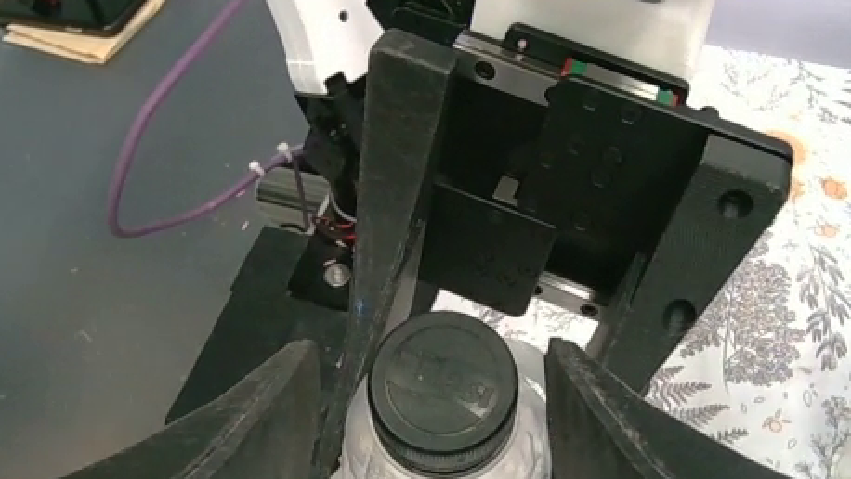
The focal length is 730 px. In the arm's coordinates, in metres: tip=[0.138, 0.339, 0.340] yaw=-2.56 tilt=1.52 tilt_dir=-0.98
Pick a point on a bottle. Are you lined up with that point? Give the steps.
Bottle: pixel (445, 468)
Where the gripper would land if lowered vertically: (432, 356)
Gap right in the image ≈ 0.002 m
Gap up in the image ≈ -0.022 m
Image right, in the arm's axes = (cos(yaw), sin(yaw)) = (cos(-2.56), sin(-2.56)) = (-0.836, -0.549)
Image up, in the arm's axes = (-sin(yaw), cos(yaw)) = (0.549, -0.836)
Move = gap right · image right + gap up · image up = 0.002 · (-0.836, -0.549) + (-0.022) · (0.549, -0.836) = (-0.014, 0.017) m
Target = tip + move = (0.138, 0.339) + (-0.014, 0.017) = (0.124, 0.356) m
Length of the move = √((-0.014)² + 0.017²) = 0.022 m
Lined up (within 0.02 m)? 0.022 ≥ 0.02, so no
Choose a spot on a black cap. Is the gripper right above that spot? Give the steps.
Black cap: pixel (445, 370)
Where the gripper would land if lowered vertically: (432, 356)
Gap right in the image ≈ 0.002 m
Gap up in the image ≈ -0.007 m
Image right, in the arm's axes = (cos(yaw), sin(yaw)) = (cos(-2.56), sin(-2.56)) = (-0.836, -0.549)
Image up, in the arm's axes = (-sin(yaw), cos(yaw)) = (0.549, -0.836)
Move = gap right · image right + gap up · image up = 0.002 · (-0.836, -0.549) + (-0.007) · (0.549, -0.836) = (-0.006, 0.005) m
Target = tip + move = (0.138, 0.339) + (-0.006, 0.005) = (0.132, 0.344) m
Length of the move = √((-0.006)² + 0.005²) = 0.008 m
Lined up (within 0.02 m)? 0.008 < 0.02, so yes
